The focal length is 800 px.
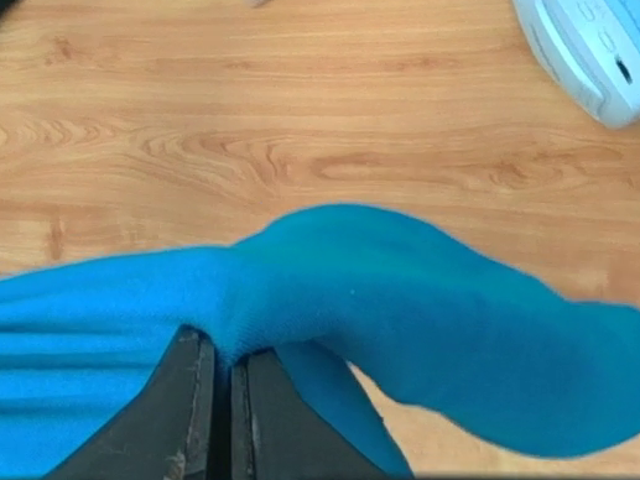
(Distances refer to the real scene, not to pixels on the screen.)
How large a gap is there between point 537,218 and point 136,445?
0.490 metres

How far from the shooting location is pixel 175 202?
642mm

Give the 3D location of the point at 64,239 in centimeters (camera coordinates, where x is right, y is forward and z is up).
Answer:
(-22.1, 67.2, 0.0)

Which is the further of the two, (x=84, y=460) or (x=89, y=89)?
(x=89, y=89)

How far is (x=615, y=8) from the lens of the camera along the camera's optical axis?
18.45 inches

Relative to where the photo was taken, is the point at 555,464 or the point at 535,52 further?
the point at 535,52

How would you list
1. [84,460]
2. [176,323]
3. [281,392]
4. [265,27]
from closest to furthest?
1. [84,460]
2. [281,392]
3. [176,323]
4. [265,27]

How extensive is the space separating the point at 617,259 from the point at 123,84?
0.418m

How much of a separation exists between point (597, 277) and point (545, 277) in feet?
0.102

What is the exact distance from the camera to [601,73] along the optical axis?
1.565 ft

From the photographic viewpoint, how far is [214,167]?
2.092 feet

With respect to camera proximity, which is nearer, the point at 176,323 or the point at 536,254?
the point at 176,323

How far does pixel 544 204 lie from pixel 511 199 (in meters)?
0.021

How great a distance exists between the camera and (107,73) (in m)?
0.693

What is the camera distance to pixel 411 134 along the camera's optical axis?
1.931ft

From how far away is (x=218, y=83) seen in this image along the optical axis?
652 mm

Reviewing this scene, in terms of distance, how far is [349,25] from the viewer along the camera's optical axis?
62.4 centimetres

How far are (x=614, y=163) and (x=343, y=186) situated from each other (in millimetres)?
183

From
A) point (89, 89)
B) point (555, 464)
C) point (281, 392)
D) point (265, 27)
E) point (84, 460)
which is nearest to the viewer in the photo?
point (84, 460)

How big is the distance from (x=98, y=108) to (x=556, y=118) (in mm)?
378

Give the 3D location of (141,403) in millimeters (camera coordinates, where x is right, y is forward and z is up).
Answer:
(-23, 102, -22)

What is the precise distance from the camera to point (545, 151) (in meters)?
0.556

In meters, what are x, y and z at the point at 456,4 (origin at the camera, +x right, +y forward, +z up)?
(0.097, 0.599, 0.172)
